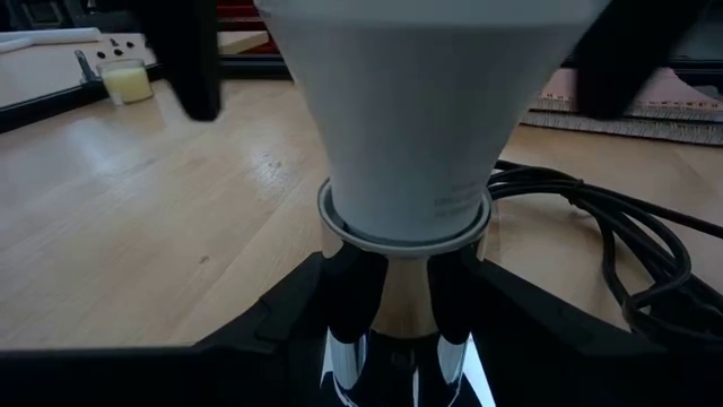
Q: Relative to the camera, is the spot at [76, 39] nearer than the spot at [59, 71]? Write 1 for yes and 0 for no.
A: 0
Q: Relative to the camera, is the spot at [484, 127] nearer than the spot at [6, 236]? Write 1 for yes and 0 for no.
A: 1
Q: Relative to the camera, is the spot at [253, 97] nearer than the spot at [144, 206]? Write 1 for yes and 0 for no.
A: 0
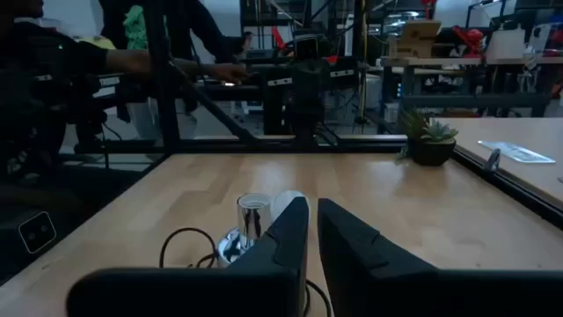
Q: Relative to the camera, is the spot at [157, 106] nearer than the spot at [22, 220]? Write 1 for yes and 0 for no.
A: 0
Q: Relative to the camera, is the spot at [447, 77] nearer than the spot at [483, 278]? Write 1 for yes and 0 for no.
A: 0
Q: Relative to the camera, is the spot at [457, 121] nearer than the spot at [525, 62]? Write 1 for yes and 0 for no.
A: 1
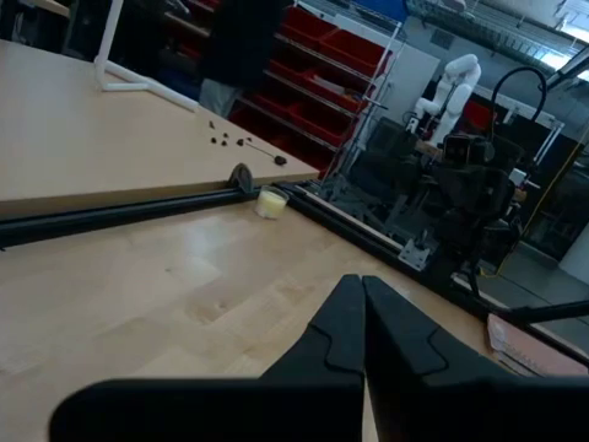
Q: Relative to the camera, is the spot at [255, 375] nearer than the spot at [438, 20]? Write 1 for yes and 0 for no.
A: 1
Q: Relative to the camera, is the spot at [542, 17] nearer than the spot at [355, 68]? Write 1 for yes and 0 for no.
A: 0
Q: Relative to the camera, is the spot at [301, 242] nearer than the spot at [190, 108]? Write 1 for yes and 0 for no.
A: 1
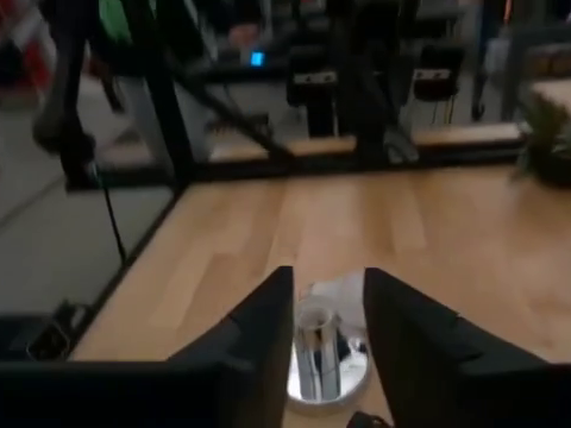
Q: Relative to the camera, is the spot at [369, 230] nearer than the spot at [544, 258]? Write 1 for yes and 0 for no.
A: 0
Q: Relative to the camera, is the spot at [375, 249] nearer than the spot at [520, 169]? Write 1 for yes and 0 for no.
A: 1
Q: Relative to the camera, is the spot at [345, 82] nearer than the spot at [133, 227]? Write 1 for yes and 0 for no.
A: 1
